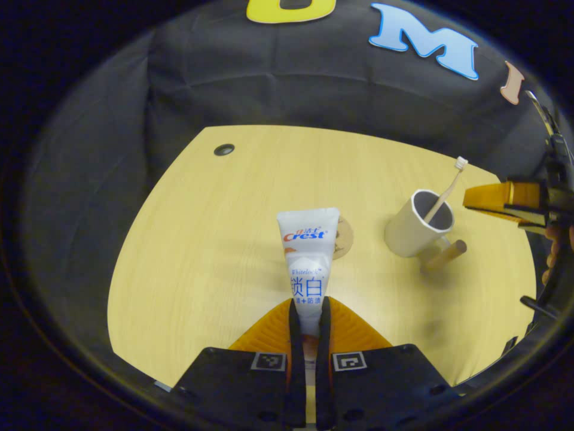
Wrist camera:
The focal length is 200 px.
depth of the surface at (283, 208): 14.7 inches.
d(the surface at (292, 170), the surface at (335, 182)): 4.3 inches.
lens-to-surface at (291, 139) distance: 20.7 inches.
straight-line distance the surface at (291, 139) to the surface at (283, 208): 11.3 inches.
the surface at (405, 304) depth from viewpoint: 9.8 inches.
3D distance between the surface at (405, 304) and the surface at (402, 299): 0.5 inches.
